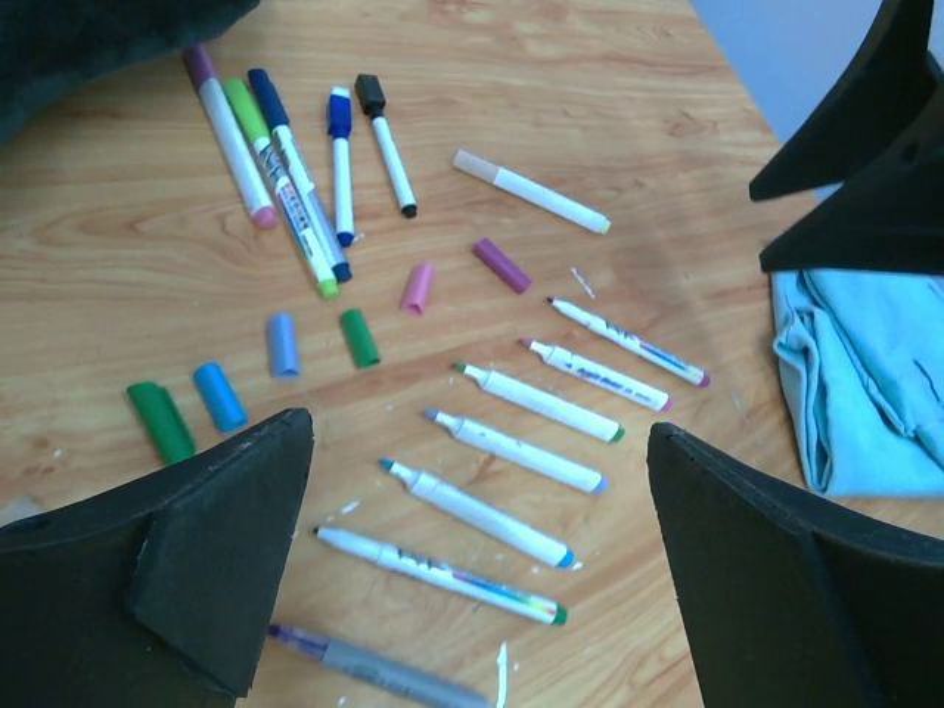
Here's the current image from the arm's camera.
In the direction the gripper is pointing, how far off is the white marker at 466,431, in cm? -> Close to 8.3 centimetres.
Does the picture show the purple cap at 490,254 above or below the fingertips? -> The purple cap at 490,254 appears above the fingertips in the picture.
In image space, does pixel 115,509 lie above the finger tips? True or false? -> False.
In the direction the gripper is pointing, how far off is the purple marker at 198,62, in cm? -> Close to 24.8 centimetres.
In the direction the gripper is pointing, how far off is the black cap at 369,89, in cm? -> Close to 28.3 centimetres.
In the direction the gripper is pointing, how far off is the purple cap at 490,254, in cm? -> Close to 19.8 centimetres.
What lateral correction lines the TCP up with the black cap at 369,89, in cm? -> About 7.7 centimetres to the left, I think.
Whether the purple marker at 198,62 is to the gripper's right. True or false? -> false
